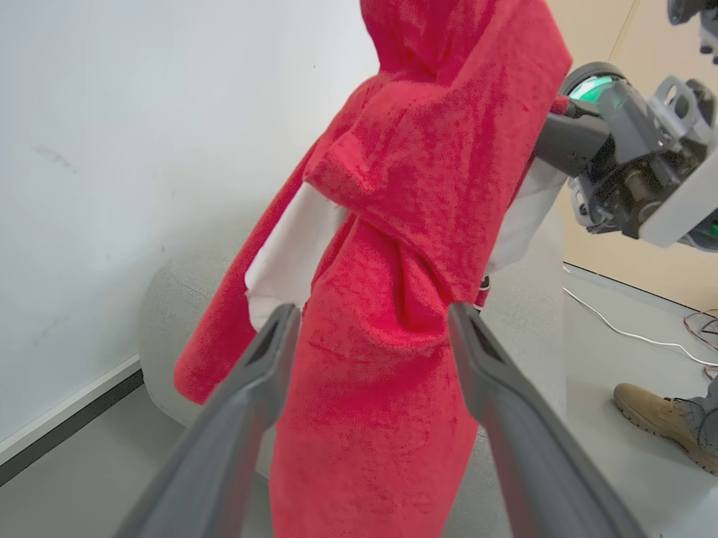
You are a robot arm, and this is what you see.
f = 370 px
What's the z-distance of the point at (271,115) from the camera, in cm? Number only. 73.0
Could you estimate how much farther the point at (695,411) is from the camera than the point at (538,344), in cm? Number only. 22.2
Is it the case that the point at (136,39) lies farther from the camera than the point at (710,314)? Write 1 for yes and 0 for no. 0
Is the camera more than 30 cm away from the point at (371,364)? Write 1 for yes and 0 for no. 0
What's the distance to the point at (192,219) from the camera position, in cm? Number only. 64.4
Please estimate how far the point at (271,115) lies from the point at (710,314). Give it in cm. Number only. 170.4
